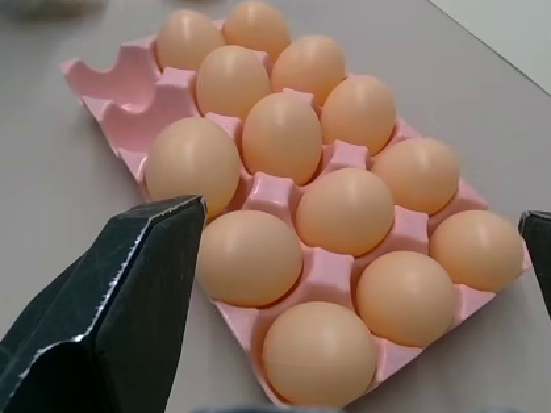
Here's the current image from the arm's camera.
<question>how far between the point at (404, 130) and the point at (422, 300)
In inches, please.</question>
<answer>4.2in</answer>
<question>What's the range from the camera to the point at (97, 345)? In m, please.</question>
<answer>The camera is 0.060m from the point at (97, 345).</answer>
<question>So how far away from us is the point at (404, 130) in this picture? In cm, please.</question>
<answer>Approximately 26.8cm.</answer>
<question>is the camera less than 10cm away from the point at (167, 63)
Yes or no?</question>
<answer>no</answer>
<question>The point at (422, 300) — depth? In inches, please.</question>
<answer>Maybe 7.7in.</answer>
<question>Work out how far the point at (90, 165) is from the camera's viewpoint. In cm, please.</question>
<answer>About 28.4cm from the camera.</answer>
